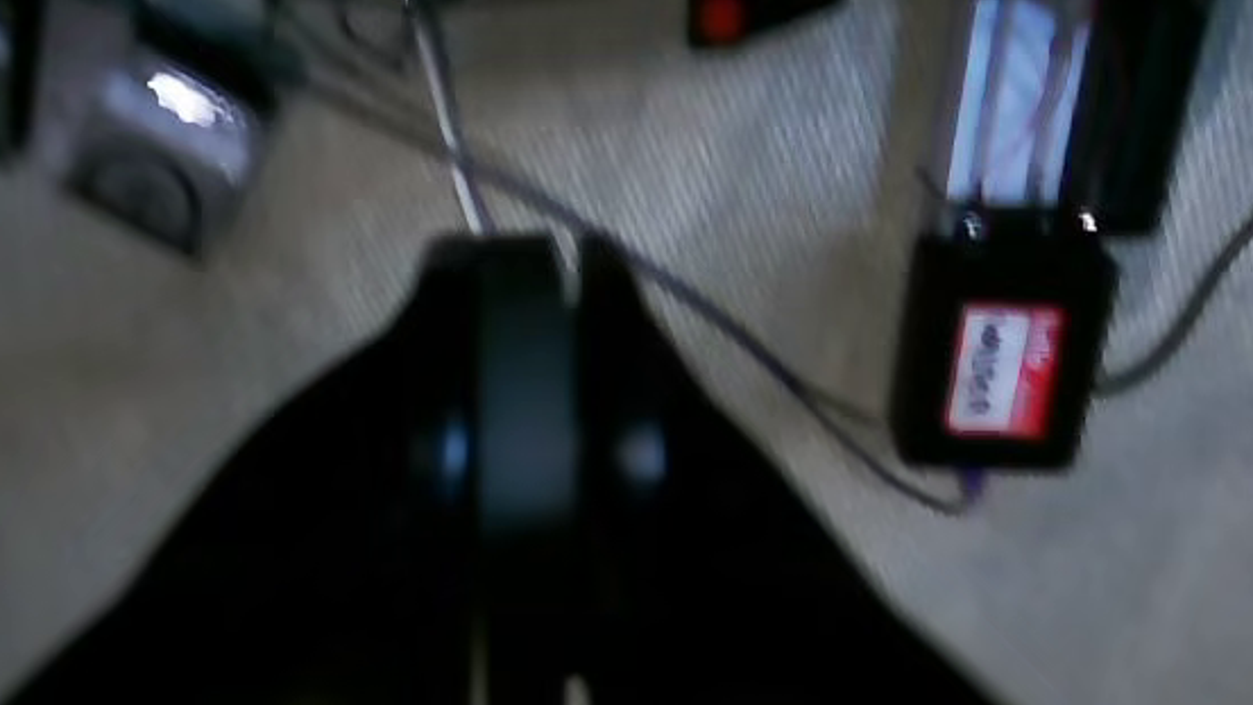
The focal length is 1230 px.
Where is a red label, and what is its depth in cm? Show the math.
Pixel: (1004, 350)
Edges: (992, 437), (1014, 305)
Span in pixels = sqrt((1014 - 992)^2 + (437 - 305)^2) = 134 px
Real span: about 6.9 cm
Distance from the camera = focal length * real span / span in pixels = 1230 * 6.9 / 134 = 63.3 cm
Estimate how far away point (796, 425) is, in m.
0.78
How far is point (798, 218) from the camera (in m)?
0.72
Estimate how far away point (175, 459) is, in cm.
85.8
